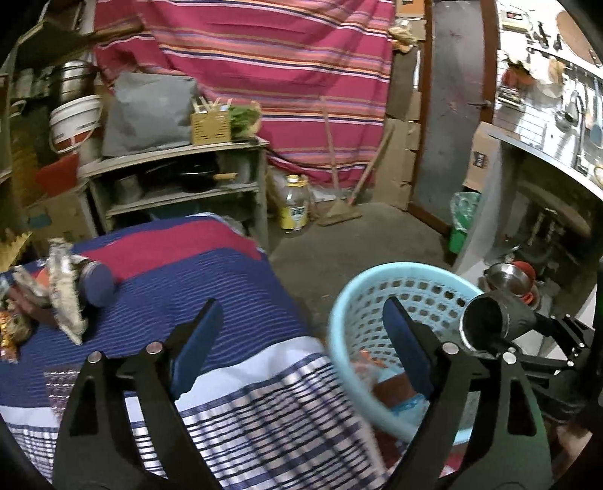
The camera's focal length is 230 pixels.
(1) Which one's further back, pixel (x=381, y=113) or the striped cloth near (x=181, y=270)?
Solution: pixel (x=381, y=113)
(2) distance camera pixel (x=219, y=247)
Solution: 12.6 inches
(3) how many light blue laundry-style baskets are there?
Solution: Just one
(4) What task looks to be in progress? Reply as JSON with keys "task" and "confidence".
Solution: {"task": "possibly sorting or moving items between the cloth-covered surface and the plastic basket", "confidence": "low"}
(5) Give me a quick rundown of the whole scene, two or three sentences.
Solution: It's a cluttered kitchen or storage room with a bed or table in front covered in blue, white and red striped fabric, with some packets and other items piled on its left side. A plastic basket with a few things inside stands to the right, next to black gripper hardware. Behind are a shelf loaded with containers, a broom, a pink striped hanging cloth, a door and utensils hung on the right wall.
